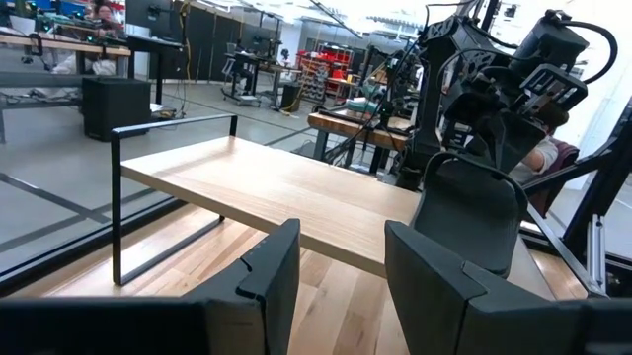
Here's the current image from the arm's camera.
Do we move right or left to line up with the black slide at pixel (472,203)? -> Right
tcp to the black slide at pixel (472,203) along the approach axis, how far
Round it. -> 7 inches
